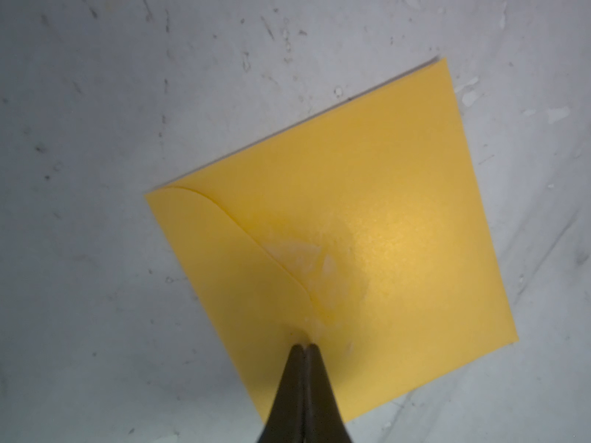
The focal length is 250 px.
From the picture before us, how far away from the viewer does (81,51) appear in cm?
7.9

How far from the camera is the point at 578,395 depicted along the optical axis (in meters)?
0.11

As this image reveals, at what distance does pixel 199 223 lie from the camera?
0.09m

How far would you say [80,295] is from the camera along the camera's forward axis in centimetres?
9.1

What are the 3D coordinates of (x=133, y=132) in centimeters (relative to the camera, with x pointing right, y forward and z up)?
(-5.3, 8.3, 2.7)

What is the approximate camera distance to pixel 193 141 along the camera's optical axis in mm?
84

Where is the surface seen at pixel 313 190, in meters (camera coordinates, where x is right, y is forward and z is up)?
(0.007, 0.088, 0.010)

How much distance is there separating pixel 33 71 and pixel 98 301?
7.2 centimetres

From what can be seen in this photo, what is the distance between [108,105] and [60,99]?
1.4 centimetres

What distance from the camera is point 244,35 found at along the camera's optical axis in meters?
0.08

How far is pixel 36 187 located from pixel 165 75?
54 millimetres

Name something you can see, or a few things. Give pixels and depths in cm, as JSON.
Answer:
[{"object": "yellow envelope", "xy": [361, 214], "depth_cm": 9.0}]

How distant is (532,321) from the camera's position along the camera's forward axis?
0.10 meters

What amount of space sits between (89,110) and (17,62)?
2.3cm

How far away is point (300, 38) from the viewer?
8.1 cm
